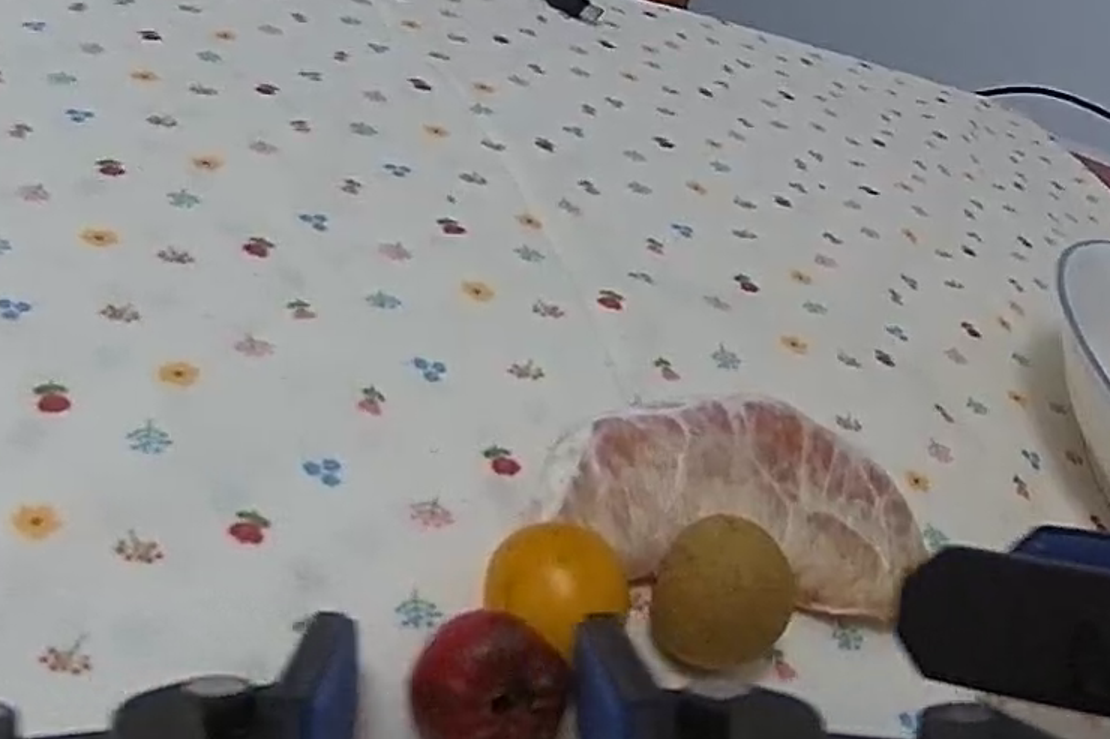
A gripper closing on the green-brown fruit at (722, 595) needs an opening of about 1 inch.
